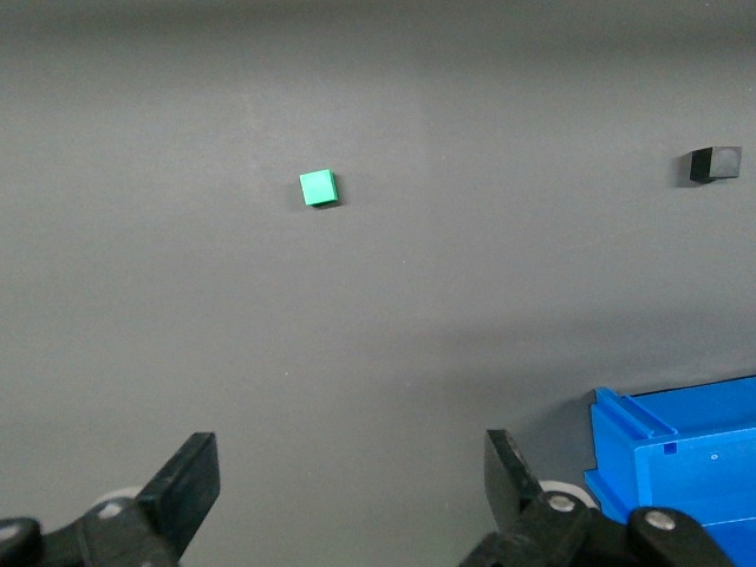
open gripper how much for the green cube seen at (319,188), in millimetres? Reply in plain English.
Around 39 millimeters, I'd say.
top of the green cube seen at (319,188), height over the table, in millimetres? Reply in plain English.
Its top is 32 millimeters up.
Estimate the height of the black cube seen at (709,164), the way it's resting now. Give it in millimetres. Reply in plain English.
It stands 19 millimeters high.
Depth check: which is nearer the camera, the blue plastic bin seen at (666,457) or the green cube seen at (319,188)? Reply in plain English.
The green cube, by the look of it.
